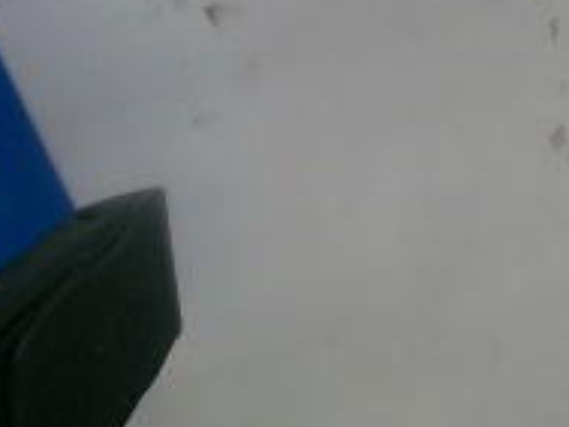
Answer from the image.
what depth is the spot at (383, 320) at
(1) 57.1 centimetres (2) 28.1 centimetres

2

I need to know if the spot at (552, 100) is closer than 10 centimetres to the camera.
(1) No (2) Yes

1

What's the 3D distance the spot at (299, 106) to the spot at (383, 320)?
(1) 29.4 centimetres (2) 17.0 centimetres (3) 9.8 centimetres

3

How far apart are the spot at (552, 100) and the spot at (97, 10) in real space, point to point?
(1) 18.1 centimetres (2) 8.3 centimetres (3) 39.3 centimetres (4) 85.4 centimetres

1

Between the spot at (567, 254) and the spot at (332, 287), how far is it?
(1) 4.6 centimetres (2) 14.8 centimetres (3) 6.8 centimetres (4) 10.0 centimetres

4

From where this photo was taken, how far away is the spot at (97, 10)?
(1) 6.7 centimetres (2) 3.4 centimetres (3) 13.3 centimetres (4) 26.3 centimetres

4

